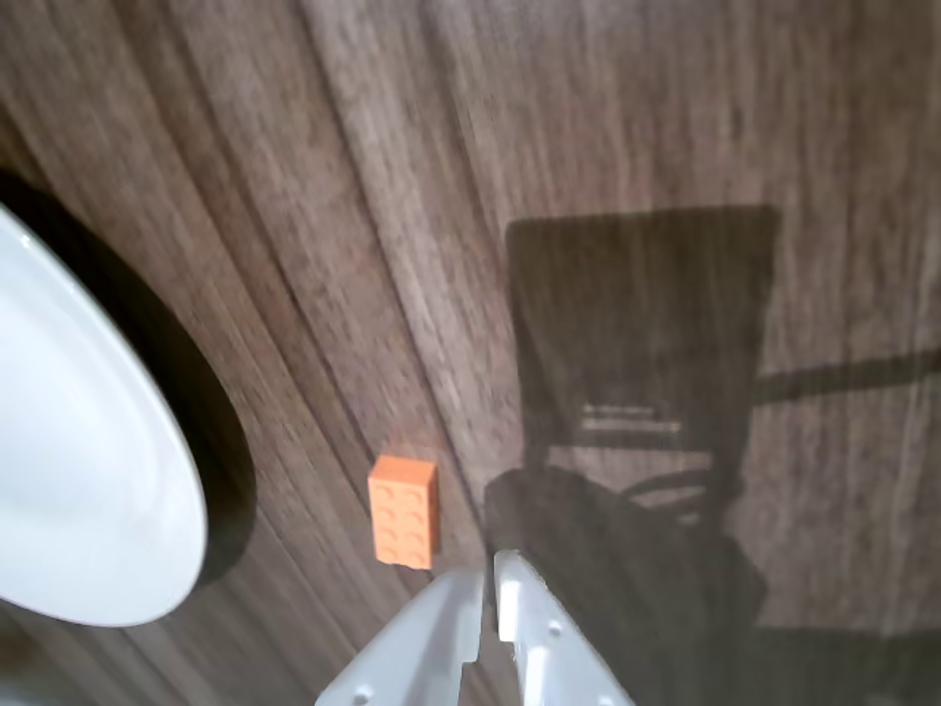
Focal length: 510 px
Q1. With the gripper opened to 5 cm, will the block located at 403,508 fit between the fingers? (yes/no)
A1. Yes

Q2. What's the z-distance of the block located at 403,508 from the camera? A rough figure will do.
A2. 15 cm or so.

